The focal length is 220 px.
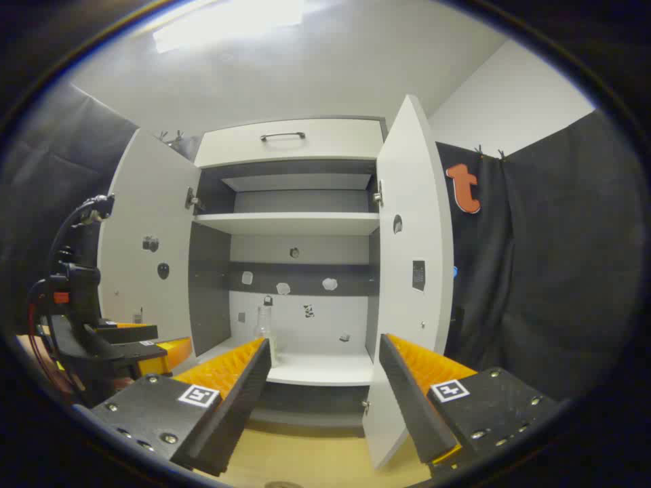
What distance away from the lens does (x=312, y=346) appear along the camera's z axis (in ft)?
2.34

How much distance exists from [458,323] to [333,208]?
0.76 meters

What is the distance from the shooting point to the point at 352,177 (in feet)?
2.11

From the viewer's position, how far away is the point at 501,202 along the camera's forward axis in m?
0.87

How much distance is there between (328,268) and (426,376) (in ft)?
2.17

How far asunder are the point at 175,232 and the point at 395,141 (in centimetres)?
52.2

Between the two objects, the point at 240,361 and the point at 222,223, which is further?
the point at 222,223

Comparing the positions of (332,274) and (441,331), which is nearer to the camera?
(441,331)

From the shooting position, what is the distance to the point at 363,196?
775 mm

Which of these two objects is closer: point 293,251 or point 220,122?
point 293,251

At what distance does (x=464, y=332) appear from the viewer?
757 mm

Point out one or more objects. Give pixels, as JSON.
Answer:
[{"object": "white ceiling", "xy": [293, 61]}]

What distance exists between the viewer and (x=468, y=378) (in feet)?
0.22

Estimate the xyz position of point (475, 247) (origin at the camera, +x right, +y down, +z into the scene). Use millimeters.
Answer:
(674, 11, 818)

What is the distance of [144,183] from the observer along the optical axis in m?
0.31

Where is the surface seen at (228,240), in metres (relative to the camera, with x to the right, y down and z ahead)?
(-0.350, -0.017, 0.731)

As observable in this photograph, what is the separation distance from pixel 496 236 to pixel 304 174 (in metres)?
0.95

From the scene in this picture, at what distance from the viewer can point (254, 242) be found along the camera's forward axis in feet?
2.48
